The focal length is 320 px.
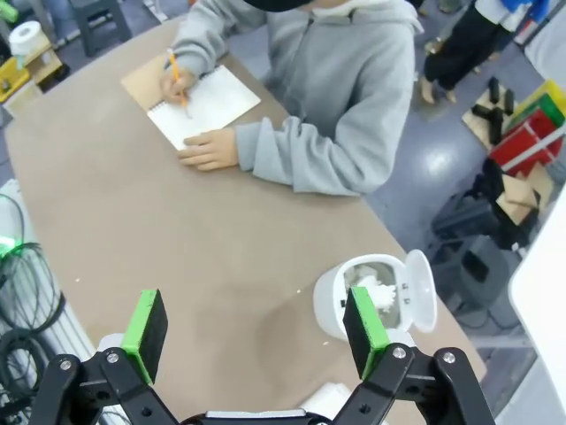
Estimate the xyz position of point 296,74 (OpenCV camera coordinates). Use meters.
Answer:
(0.029, -0.322, 0.663)

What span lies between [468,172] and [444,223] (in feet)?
1.768

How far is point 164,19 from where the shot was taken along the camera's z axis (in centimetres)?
178.1

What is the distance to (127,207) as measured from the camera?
57.3cm

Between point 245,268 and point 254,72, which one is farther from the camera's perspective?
point 254,72

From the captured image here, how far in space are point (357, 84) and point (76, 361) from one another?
61.2 centimetres

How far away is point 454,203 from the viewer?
1.669m

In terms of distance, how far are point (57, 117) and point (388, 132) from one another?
73.7 cm

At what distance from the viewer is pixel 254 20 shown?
718 millimetres

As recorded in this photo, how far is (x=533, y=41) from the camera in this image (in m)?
2.306

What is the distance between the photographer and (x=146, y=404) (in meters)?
0.069

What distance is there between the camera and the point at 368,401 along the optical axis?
0.074 metres

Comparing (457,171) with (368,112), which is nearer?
(368,112)

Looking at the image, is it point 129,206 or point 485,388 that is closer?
point 129,206

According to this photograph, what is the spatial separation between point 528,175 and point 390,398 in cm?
197.5

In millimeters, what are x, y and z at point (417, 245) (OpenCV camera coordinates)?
(725, 135, 1638)

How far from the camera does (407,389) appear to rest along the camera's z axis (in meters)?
0.089

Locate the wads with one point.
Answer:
[371, 290]
